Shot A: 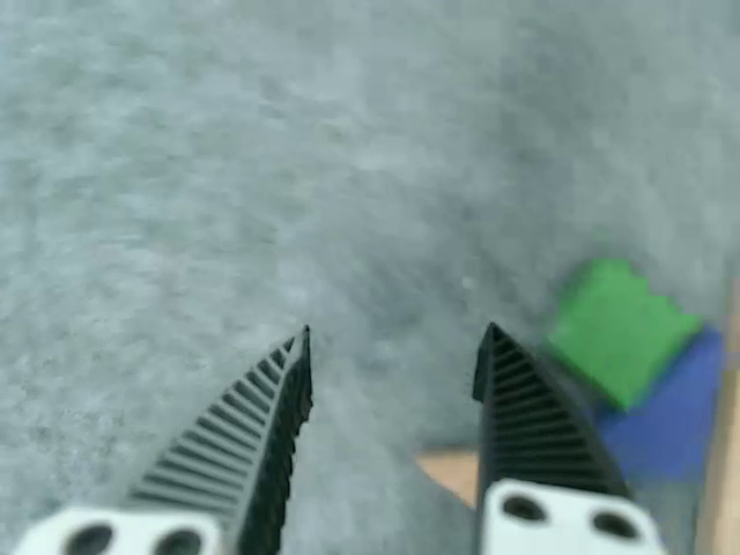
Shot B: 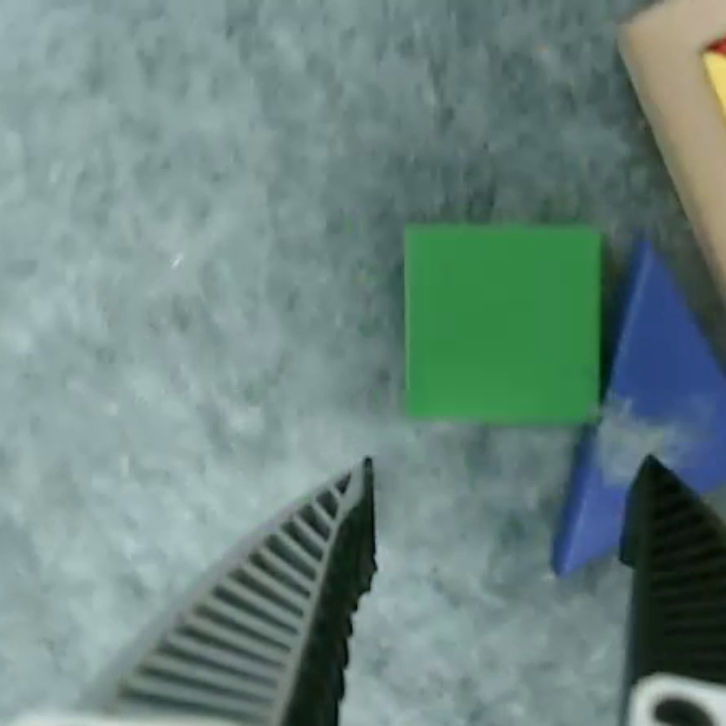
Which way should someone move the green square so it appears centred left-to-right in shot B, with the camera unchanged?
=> left
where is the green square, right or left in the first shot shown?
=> right
